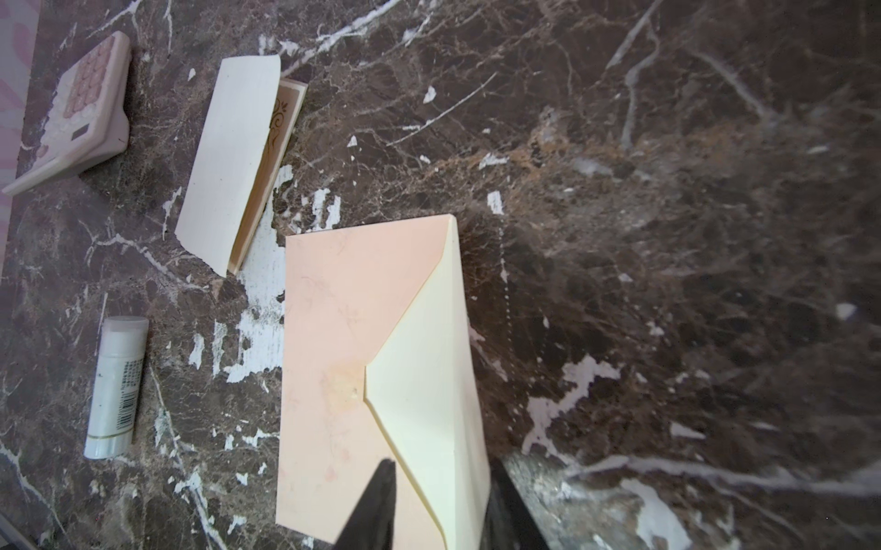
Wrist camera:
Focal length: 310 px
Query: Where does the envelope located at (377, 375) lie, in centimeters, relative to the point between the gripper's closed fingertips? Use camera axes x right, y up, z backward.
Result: (-3.1, 0.2, -6.8)
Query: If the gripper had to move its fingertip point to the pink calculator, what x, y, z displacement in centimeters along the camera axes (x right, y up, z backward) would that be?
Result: (-30.6, 17.6, -17.6)
